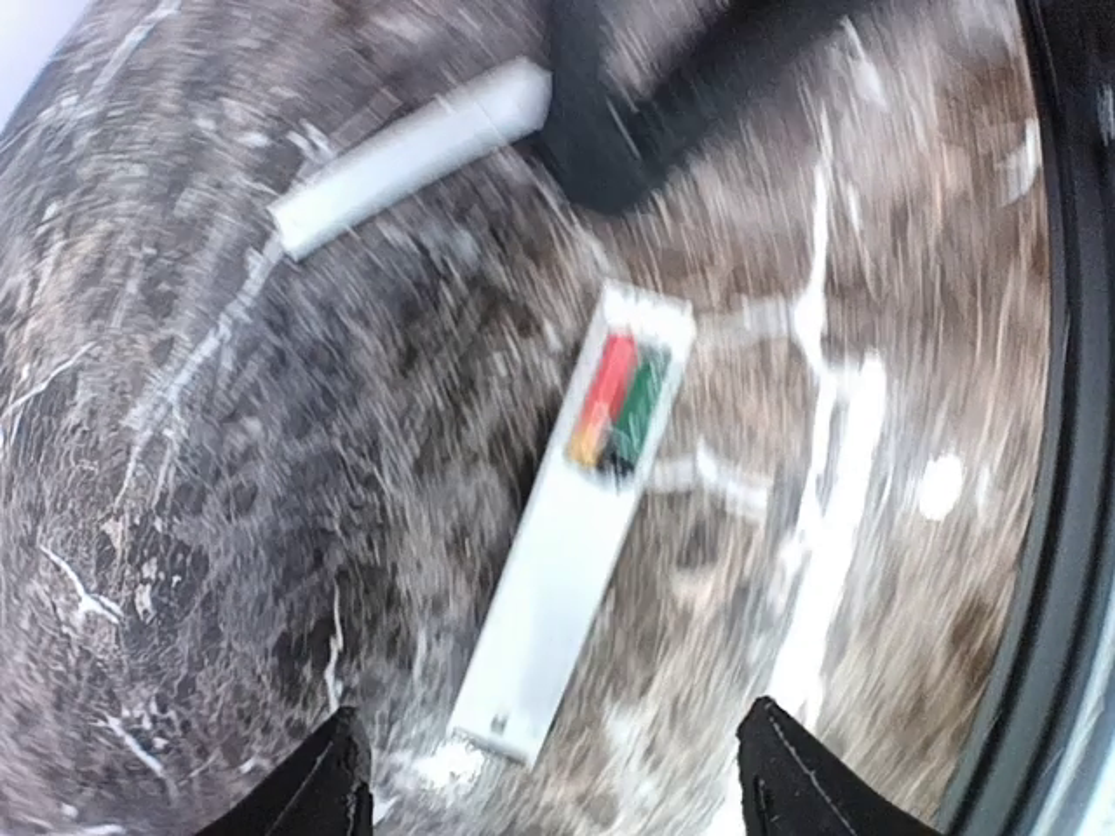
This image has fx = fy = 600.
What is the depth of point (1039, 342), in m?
0.188
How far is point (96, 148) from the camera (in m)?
0.277
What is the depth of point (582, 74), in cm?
7.9
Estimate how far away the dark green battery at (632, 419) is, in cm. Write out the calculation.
Actual span ≈ 4.1 cm
Edges: (615, 473), (656, 349)
Span in the image = sqrt((656 - 615)^2 + (473 - 349)^2) = 131 px
Distance = focal length * actual span / span in the image = 600 * 4.1 / 131 = 18.8 cm
